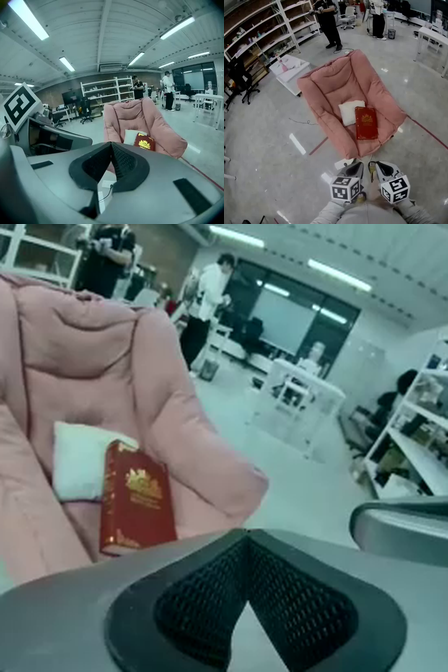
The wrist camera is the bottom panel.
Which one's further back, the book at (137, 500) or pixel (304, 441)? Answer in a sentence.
From the camera's viewpoint, the farther of the book at (137, 500) and pixel (304, 441) is pixel (304, 441).
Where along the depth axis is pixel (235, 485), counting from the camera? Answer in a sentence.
Pixel (235, 485) sits 66.3 cm from the camera.
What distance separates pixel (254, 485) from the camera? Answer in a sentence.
The distance between the lens and pixel (254, 485) is 66.7 cm.
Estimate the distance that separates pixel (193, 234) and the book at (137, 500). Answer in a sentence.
distance from pixel (193, 234) to the book at (137, 500) is roughly 605.1 cm
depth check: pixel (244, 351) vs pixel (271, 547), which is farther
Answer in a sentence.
Checking pixel (244, 351) against pixel (271, 547), the farther from the camera turns out to be pixel (244, 351).
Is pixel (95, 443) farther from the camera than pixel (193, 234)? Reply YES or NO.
NO
